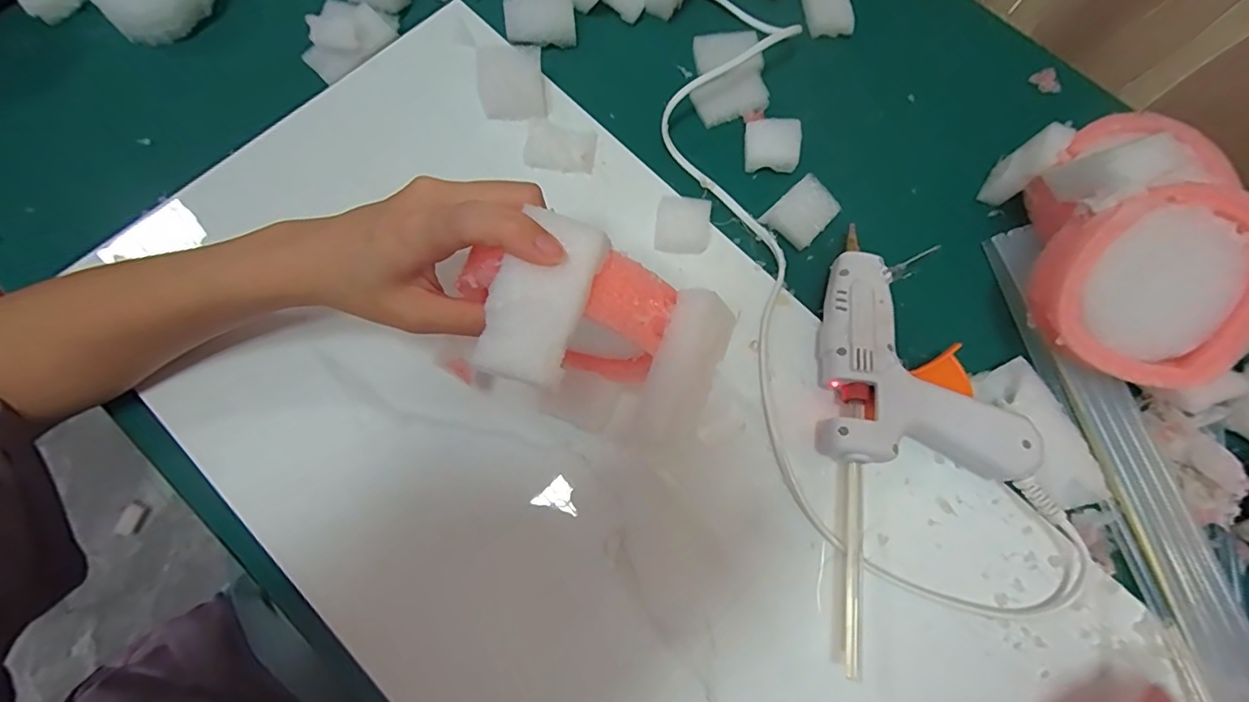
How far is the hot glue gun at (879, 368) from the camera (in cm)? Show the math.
Edge pixels: (871, 253), (871, 463)
Physical size ≈ 11.7 cm
Apparent size = 463 − 253 = 210 px
Focal length ≈ 540 px
Depth = focal length × physical size ÷ apparent size = 540 × 11.7 ÷ 210 = 30.1 cm
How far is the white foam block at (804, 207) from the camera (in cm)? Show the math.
Edge pixels: (759, 223), (812, 173)
Physical size ≈ 4.5 cm
Apparent size = √((812 − 759)² + (223 − 173)²) = 73 px
Depth = focal length × physical size ÷ apparent size = 540 × 4.5 ÷ 73 = 33.3 cm
